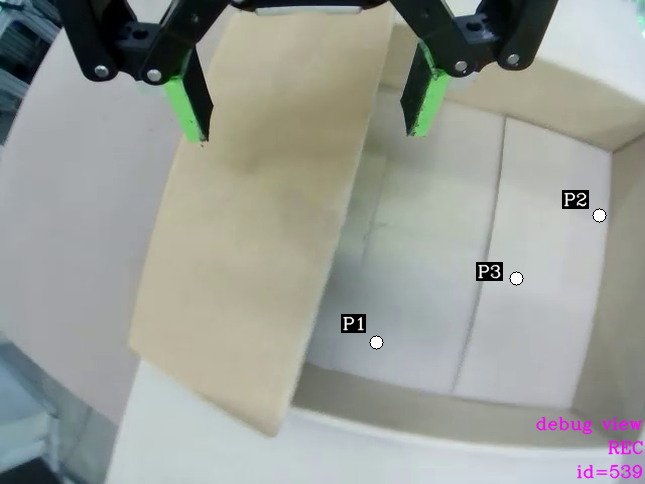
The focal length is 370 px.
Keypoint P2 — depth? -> about 0.267 metres
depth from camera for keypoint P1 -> about 0.280 metres
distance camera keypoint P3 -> about 0.272 metres
